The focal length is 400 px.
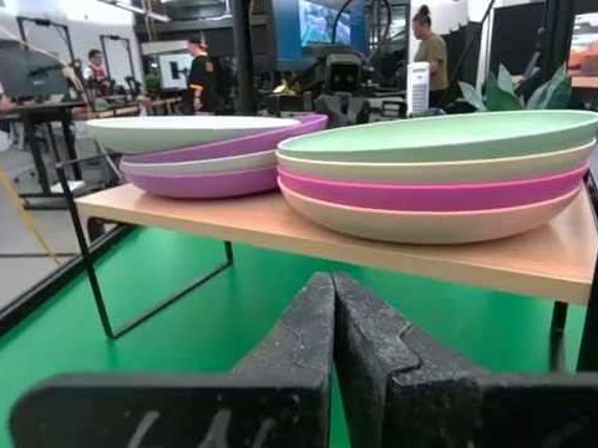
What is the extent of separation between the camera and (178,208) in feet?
1.052

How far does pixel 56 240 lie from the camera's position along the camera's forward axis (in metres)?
3.132

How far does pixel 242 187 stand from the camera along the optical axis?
0.324 m

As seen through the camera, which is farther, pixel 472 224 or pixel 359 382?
pixel 472 224

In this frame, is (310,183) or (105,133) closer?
(310,183)

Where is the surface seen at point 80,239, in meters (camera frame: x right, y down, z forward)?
(-0.207, 0.015, 0.378)

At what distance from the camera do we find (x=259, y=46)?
113.1 cm

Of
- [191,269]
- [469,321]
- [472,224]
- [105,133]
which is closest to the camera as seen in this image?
[472,224]

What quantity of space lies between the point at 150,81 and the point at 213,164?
207.62 inches

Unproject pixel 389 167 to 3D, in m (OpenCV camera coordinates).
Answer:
(0.043, -0.027, 0.194)

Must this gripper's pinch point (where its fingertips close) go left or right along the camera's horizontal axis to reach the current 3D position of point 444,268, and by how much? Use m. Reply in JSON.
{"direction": "right", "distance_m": 0.066}

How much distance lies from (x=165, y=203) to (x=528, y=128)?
0.286 m

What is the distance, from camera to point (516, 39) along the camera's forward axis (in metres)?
3.063

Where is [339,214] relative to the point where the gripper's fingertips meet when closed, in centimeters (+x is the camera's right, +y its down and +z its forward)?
(1.3, -2.5, 11.1)

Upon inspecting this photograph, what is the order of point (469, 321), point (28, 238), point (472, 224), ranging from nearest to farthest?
point (472, 224) < point (469, 321) < point (28, 238)

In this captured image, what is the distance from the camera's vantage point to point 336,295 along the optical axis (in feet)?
0.297

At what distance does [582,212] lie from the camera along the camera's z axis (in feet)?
0.839

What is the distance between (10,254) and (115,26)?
333.0 cm

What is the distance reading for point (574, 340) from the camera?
35.8 cm

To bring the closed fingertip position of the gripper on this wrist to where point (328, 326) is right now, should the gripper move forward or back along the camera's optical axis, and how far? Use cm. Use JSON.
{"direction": "back", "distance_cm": 3.5}

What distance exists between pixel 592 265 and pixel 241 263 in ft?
1.440

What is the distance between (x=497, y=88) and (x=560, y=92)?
0.086 metres

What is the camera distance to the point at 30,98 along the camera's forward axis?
361.2 cm

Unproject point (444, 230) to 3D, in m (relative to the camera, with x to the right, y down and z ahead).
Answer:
(0.073, 0.004, 0.204)

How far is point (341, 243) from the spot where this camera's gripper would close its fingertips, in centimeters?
13.0

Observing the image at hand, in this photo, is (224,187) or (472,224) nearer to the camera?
(472,224)

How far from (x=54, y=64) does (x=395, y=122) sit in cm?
435.9
